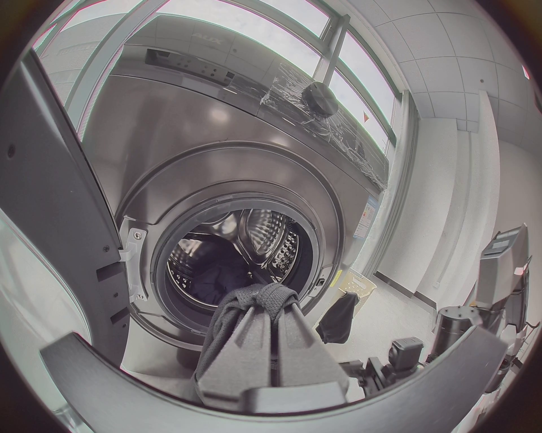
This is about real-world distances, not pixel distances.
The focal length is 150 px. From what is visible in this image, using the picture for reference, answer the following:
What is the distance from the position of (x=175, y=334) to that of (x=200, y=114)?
0.394 m

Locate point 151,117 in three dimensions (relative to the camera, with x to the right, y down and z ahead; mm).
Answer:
(-136, -111, 116)

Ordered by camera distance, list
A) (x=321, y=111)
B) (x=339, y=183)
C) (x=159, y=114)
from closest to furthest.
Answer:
(x=159, y=114) → (x=321, y=111) → (x=339, y=183)

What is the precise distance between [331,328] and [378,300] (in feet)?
3.940

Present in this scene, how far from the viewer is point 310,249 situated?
11.41 inches

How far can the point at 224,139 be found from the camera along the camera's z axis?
6.30 inches

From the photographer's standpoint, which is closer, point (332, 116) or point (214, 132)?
point (214, 132)

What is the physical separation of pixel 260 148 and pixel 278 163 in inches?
1.39

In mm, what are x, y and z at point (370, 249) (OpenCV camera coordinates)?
(1200, 407, 1550)

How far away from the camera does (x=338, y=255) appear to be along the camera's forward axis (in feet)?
1.081

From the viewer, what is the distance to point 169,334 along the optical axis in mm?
212

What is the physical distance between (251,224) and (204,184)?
36.6 centimetres

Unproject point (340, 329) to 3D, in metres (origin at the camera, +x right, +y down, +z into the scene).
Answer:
(0.302, 0.499, 0.504)

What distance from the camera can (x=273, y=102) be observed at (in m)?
0.161

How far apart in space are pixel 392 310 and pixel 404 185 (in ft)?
5.258

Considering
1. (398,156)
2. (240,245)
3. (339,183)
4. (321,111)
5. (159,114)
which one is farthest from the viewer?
(398,156)

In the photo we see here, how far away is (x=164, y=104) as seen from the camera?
11.7 cm

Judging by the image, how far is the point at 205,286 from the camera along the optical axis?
39.4cm

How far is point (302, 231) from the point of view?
0.926 ft

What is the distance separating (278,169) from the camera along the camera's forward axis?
209 millimetres

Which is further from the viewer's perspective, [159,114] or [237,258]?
[237,258]

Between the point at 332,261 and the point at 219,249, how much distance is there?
1.247 ft

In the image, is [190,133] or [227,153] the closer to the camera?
[190,133]
